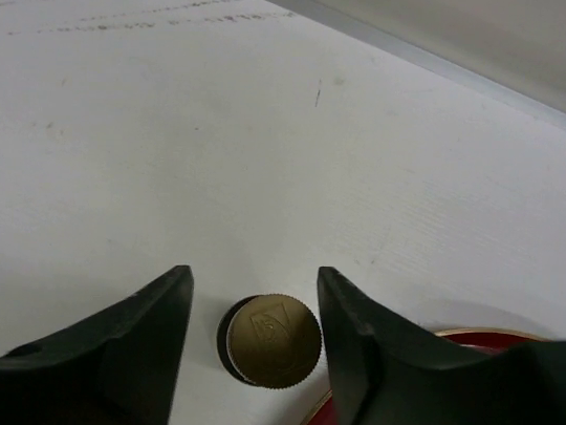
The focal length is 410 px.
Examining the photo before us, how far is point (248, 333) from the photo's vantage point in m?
0.12

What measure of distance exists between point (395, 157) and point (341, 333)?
24.3 centimetres

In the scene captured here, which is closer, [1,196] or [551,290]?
[1,196]

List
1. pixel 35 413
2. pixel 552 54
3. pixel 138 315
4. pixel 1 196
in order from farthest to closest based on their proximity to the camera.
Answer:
pixel 552 54
pixel 1 196
pixel 138 315
pixel 35 413

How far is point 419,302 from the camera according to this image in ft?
0.94

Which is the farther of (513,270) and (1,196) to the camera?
(513,270)

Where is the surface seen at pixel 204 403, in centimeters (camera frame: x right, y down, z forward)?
(-4.9, 11.9, 24.7)

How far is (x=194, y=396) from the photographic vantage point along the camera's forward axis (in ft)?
0.81

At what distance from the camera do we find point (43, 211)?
268mm

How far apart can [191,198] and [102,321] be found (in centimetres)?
20.0

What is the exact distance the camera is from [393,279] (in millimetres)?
290

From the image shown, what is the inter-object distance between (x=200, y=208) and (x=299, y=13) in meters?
0.19

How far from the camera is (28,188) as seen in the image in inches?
10.66

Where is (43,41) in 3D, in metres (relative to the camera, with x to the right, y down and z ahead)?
(-0.182, -0.130, 0.305)

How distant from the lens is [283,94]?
322mm

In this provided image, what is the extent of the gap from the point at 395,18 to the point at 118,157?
25.8 centimetres

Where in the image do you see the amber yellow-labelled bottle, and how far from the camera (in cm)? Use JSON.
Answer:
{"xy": [274, 339], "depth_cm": 12.1}

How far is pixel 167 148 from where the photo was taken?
29.4 centimetres
